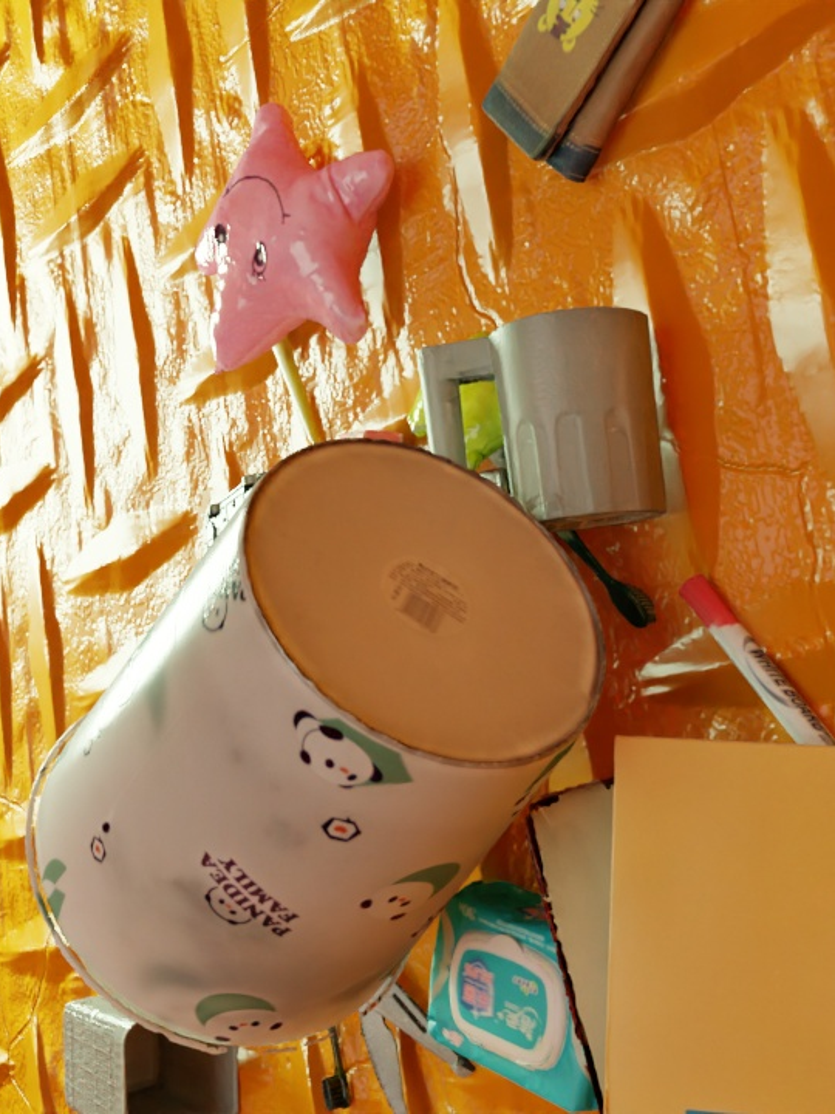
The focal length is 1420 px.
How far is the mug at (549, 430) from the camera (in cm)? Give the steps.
Opposite edges: (428, 418), (659, 419)
Physical size ≈ 12.0 cm
Apparent size = sqrt((659 - 428)^2 + (419 - 418)^2) = 231 px
Distance = focal length * physical size / apparent size = 1420 * 12.0 / 231 = 73.8 cm
